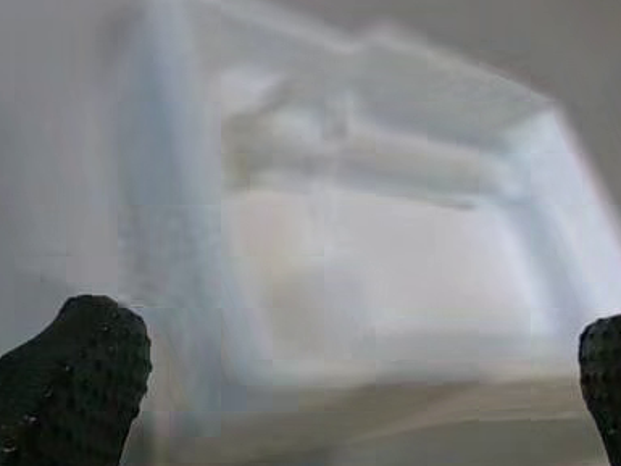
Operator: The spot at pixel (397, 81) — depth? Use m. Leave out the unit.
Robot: 0.180
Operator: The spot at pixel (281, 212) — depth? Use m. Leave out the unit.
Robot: 0.159
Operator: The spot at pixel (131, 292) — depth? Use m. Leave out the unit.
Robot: 0.122
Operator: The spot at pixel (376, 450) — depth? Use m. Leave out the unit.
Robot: 0.131
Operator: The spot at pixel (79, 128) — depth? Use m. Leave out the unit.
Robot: 0.138
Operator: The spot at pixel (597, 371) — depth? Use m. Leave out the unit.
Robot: 0.095
